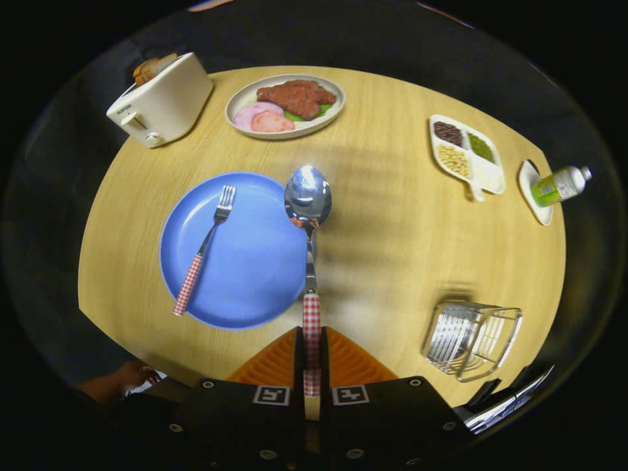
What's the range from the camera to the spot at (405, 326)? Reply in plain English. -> By my estimate, the spot at (405, 326) is 23 centimeters from the camera.
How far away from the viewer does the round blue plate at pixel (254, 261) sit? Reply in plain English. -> The image puts the round blue plate at pixel (254, 261) at a depth of 25 centimeters.
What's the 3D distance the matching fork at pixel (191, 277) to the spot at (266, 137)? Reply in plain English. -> The spot at (266, 137) lies at a distance from the matching fork at pixel (191, 277) of about 24 centimeters.
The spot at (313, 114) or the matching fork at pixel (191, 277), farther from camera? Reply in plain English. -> Between the spot at (313, 114) and the matching fork at pixel (191, 277), the one lying at greater depth is the spot at (313, 114).
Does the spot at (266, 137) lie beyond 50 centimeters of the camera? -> No
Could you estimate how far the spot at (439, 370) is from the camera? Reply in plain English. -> The distance from the camera to the spot at (439, 370) is 21 centimeters.
